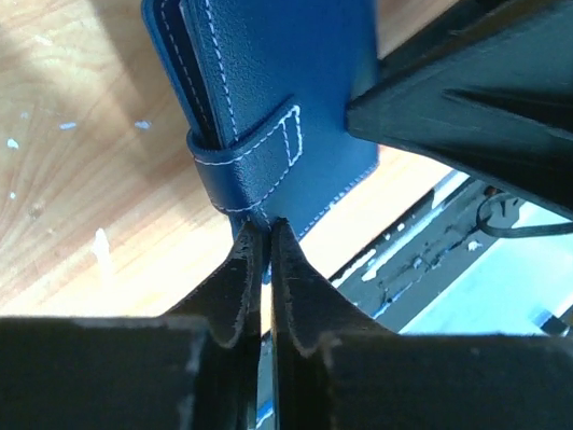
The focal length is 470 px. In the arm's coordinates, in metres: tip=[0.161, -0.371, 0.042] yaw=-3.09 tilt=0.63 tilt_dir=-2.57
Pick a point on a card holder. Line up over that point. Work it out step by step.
Card holder: at (259, 14)
Going straight down, the gripper lands at: (225, 185)
Gap right in the image ≈ -0.005 m (measured parallel to the ground, though from here the point appears right of the landing spot)
Gap up in the image ≈ 0.069 m
Image right, in the arm's axes = (cos(yaw), sin(yaw)) = (cos(-3.09), sin(-3.09)) = (-0.999, -0.052)
Image up, in the arm's axes = (-sin(yaw), cos(yaw)) = (0.052, -0.999)
Move = gap right × image right + gap up × image up = -0.005 × (-0.999, -0.052) + 0.069 × (0.052, -0.999) = (0.009, -0.069) m
New position = tip + move = (0.161, -0.371) + (0.009, -0.069) = (0.170, -0.440) m
Length of the move = √(0.009² + (-0.069)²) = 0.070 m
Lined up before the move (within 0.02 m)? 0.070 ≥ 0.02, so no
